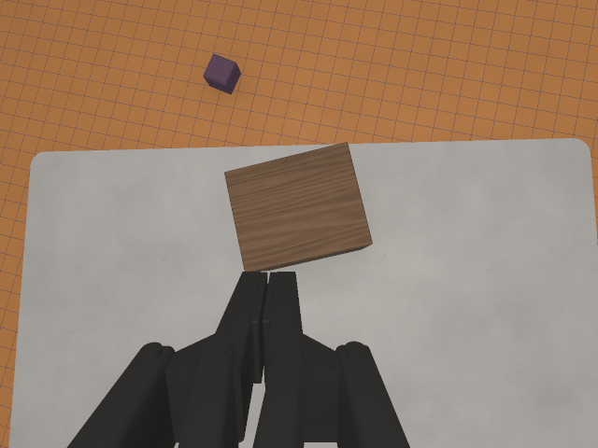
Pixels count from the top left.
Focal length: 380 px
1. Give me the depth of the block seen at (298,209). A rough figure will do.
0.22 meters.
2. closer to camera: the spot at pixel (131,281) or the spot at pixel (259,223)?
The spot at pixel (259,223).
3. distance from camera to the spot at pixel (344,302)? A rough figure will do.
0.30 meters.
